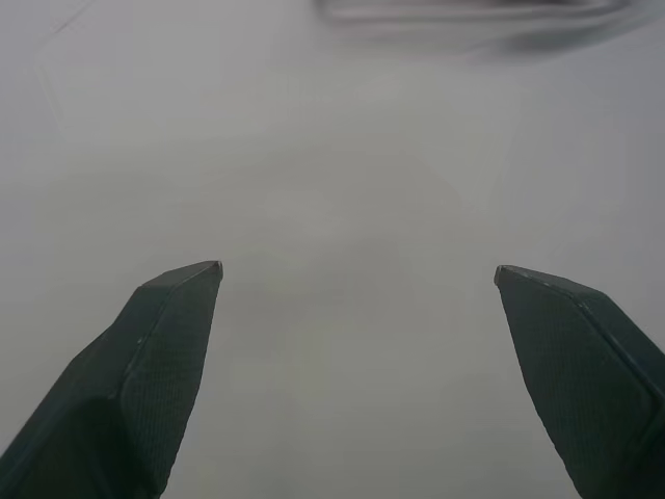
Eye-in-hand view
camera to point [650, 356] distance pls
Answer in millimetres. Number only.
60

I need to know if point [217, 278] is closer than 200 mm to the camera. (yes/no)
yes

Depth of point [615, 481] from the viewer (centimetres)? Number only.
6.1

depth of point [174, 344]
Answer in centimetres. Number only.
7.1

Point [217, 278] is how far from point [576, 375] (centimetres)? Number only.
7.7

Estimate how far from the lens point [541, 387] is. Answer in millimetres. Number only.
80

